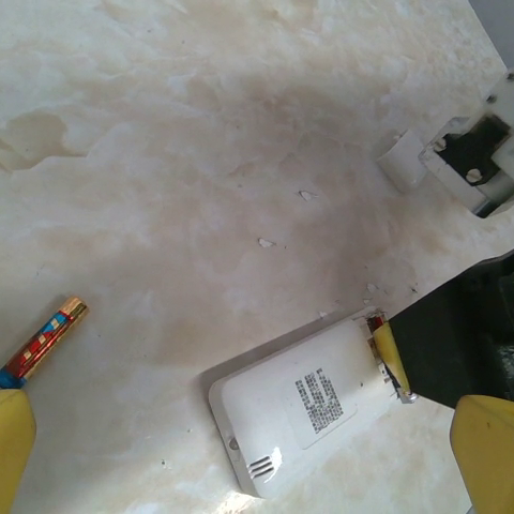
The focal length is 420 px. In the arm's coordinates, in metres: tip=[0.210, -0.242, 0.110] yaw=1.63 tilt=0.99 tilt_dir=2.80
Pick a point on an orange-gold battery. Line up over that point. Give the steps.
Orange-gold battery: pixel (12, 377)
Going straight down, the gripper lands at: (117, 428)
Error right in the image ≈ -0.043 m
Error up in the image ≈ 0.016 m
Image right, in the arm's axes = (cos(yaw), sin(yaw)) = (cos(1.63), sin(1.63)) = (-0.059, 0.998)
Image up, in the arm's axes = (-sin(yaw), cos(yaw)) = (-0.998, -0.059)
Move = error right * image right + error up * image up = -0.043 * (-0.059, 0.998) + 0.016 * (-0.998, -0.059) = (-0.013, -0.044) m
New position = tip + move = (0.210, -0.242) + (-0.013, -0.044) = (0.197, -0.286) m
Length of the move = sqrt((-0.013)^2 + (-0.044)^2) = 0.046 m
Already lined up (within 0.02 m)? 0.046 >= 0.02, so no
